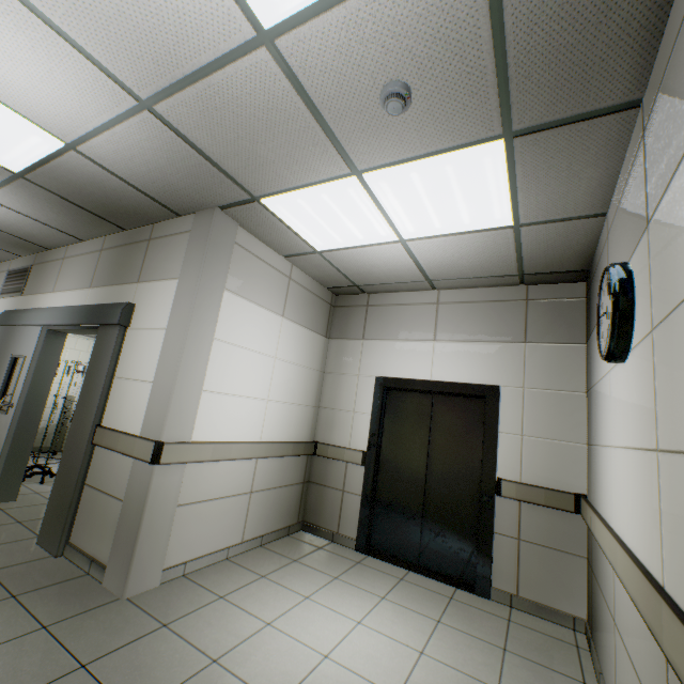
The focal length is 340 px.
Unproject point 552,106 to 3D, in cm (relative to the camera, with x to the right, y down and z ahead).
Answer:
(110, -123, 179)

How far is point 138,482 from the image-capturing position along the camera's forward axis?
2.79 m

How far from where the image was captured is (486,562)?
344 cm

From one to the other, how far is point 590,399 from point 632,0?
2.82 metres

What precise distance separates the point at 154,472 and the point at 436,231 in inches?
124

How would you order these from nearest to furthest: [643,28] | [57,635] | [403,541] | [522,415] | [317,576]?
[643,28], [57,635], [317,576], [522,415], [403,541]

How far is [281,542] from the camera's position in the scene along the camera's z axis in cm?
403

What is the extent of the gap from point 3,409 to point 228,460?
3362mm

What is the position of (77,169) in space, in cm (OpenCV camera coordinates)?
(-227, -148, 293)

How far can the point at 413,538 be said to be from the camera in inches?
156

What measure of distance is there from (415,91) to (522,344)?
289 cm

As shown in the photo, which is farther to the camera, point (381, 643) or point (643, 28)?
point (381, 643)

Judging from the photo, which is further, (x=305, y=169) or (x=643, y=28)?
(x=305, y=169)

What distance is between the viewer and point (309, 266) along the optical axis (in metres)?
4.26

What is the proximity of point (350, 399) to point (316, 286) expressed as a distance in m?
1.61

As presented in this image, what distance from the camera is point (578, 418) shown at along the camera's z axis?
3.39m

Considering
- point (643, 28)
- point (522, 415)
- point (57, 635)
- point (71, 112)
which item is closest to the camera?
point (643, 28)

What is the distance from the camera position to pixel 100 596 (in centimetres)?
255

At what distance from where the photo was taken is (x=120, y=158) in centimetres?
271

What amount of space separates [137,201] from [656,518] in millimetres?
4302

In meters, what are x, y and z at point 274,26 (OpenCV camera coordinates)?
(-0.32, -1.49, 1.61)

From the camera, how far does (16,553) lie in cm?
299

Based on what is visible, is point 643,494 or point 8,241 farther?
point 8,241
